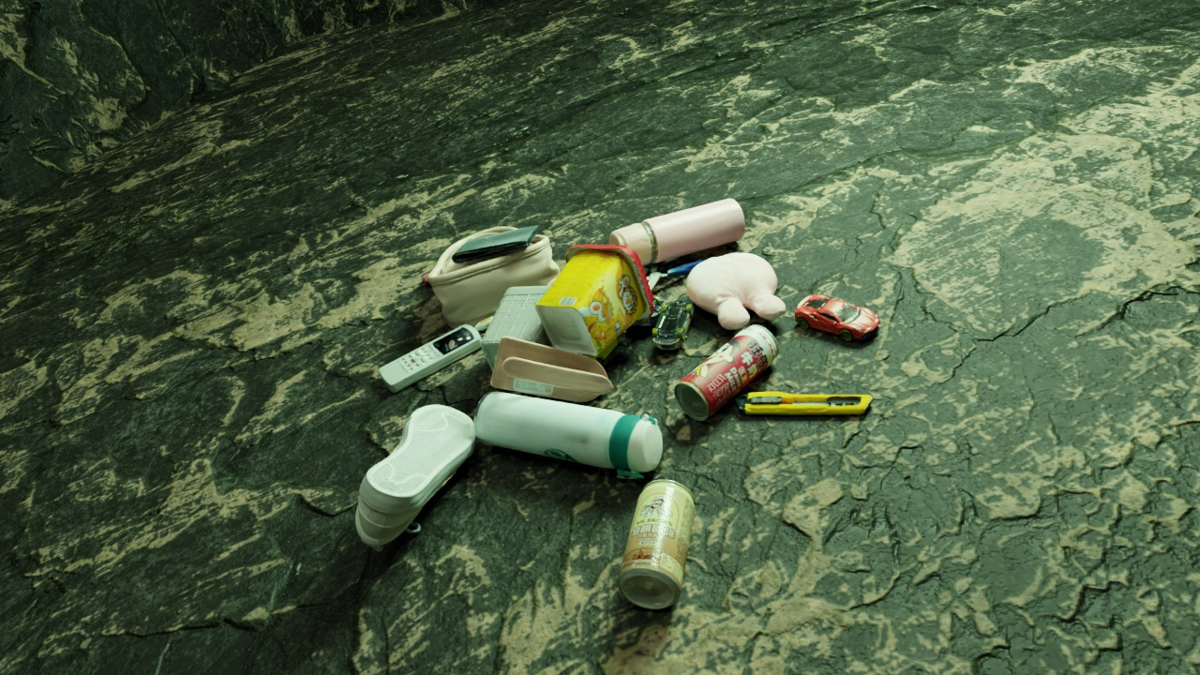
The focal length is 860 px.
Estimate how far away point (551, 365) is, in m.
1.018
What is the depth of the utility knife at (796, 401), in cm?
96.6
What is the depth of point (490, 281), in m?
1.316
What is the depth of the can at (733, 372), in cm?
101.2
